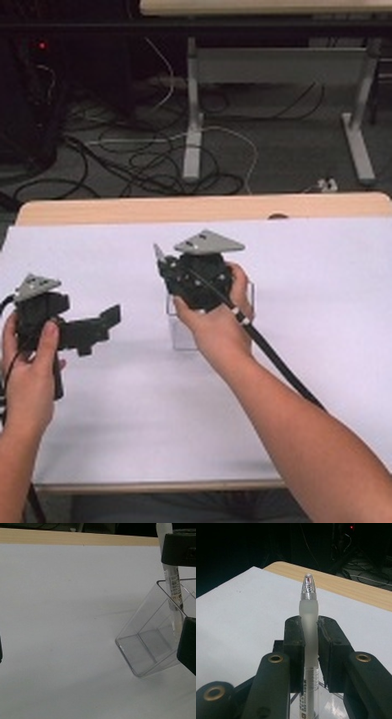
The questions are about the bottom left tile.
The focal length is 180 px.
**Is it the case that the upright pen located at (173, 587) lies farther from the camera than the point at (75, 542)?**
Nope.

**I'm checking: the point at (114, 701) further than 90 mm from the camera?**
Yep.

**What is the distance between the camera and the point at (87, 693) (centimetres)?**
About 19.6 cm.

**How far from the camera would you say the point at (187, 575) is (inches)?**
About 18.4 in.

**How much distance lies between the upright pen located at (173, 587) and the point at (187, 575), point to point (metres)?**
About 0.338 m.

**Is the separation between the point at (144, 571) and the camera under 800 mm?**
Yep.

